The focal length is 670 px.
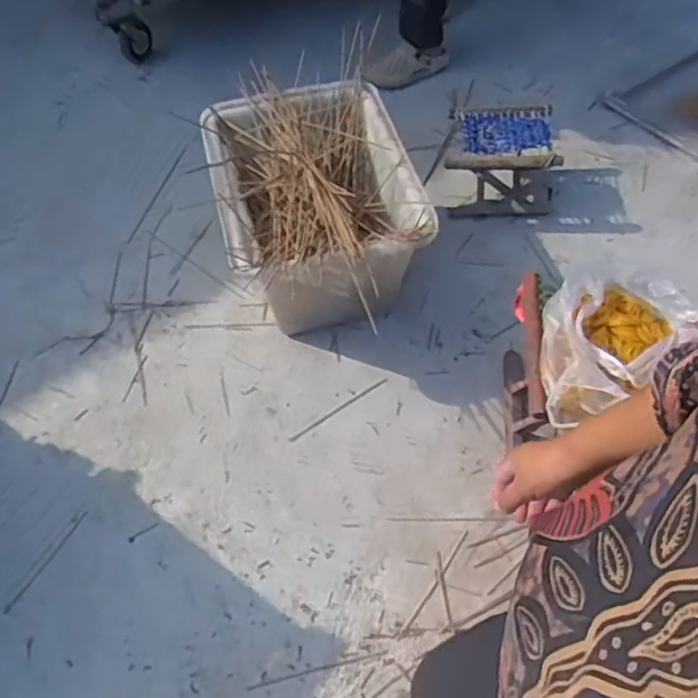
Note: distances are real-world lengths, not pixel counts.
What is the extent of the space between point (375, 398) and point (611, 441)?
3.210 ft

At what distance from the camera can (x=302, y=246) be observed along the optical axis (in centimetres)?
136.3

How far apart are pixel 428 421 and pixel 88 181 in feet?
4.08

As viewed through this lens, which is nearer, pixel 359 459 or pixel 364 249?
pixel 364 249

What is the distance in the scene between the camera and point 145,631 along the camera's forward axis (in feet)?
4.00

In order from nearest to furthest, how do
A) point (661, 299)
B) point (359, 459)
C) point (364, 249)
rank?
point (661, 299) → point (364, 249) → point (359, 459)

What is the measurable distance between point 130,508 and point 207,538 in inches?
6.95

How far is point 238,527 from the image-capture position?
1.33 meters

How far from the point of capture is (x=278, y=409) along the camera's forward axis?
1487 millimetres

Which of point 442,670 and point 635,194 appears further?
point 635,194

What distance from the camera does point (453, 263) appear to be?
1.66 m

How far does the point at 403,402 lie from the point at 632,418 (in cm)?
98.5

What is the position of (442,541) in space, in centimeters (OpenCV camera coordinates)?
(18.4, 37.7, 130.9)

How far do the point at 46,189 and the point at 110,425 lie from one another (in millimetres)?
865

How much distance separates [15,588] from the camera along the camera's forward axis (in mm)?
1271

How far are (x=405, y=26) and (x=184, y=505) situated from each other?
154.1 centimetres

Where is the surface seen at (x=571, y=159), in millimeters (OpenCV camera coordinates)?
(624, -530, 1870)

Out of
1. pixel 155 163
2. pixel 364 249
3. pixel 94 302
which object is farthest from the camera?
pixel 155 163

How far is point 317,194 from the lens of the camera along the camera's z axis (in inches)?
56.59

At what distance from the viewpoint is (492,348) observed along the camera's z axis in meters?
1.54

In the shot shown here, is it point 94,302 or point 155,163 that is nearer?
point 94,302

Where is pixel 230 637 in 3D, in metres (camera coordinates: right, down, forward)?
(-0.216, 0.527, 1.217)

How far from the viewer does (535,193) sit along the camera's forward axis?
1799 mm
